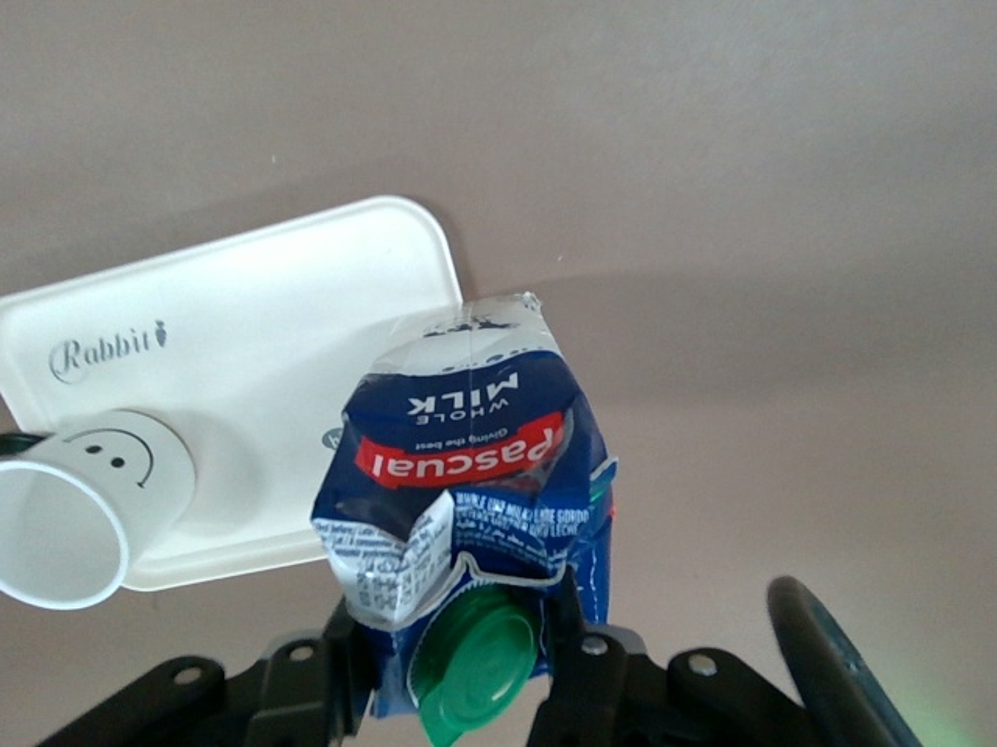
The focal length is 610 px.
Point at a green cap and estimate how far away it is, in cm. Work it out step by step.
Position in the image: (475, 657)
Opposite edges: (420, 717), (522, 607)
Apparent size = √((522 - 420)² + (717 - 607)²) = 150 px
Physical size ≈ 3.2 cm
Depth = focal length × physical size / apparent size = 610 × 3.2 / 150 = 13.0 cm
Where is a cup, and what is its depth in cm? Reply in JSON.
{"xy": [95, 490], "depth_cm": 32.2}
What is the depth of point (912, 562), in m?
0.415
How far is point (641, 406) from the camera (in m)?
0.386
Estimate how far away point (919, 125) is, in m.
0.323
